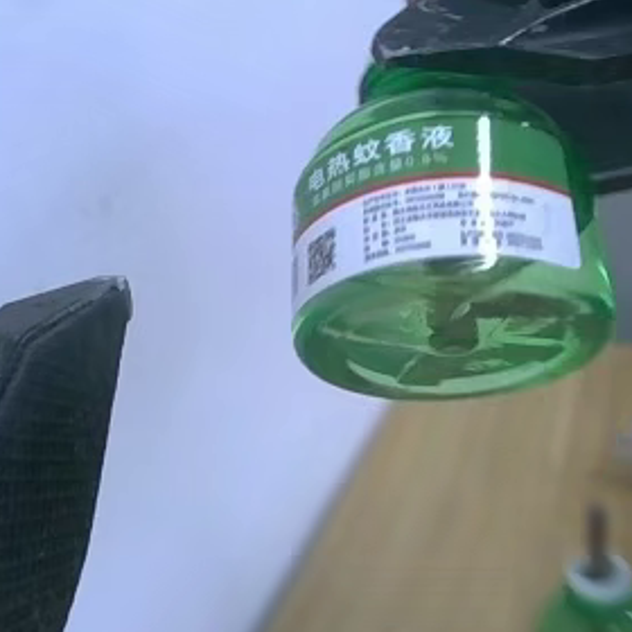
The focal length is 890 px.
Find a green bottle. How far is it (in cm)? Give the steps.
Position in the image: (450, 276)
Opposite edges: (294, 232), (597, 232)
Size in pixels = 597 - 294 = 303 px
Physical size ≈ 3.7 cm
Distance from the camera = focal length · physical size / size in pixels = 890 · 3.7 / 303 = 10.9 cm
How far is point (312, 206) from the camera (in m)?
0.111
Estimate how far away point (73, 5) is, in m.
0.252
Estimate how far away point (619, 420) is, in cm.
47.5
